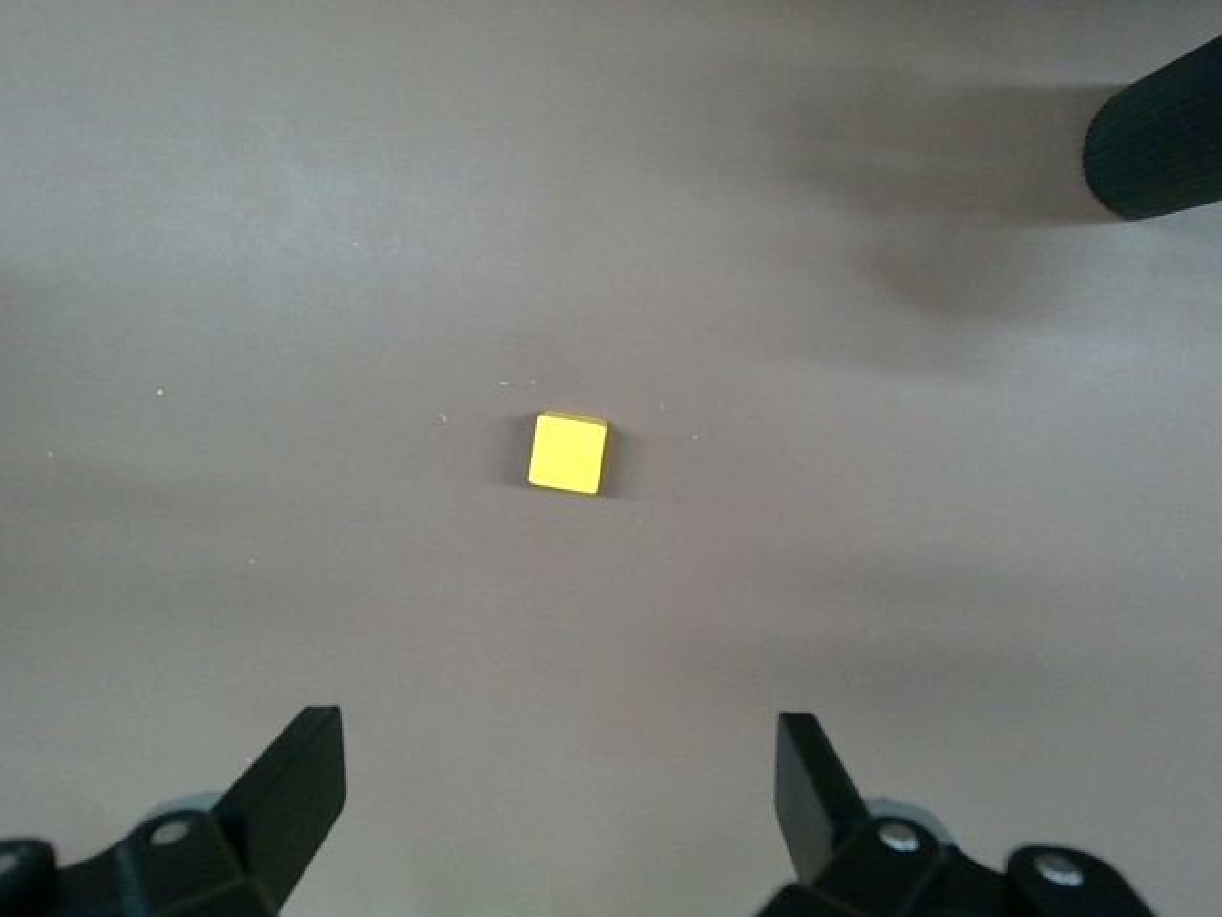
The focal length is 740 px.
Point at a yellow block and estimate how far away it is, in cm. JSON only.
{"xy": [569, 444], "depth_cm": 51.9}
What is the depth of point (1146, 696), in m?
0.595
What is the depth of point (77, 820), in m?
0.619
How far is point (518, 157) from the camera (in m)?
0.536
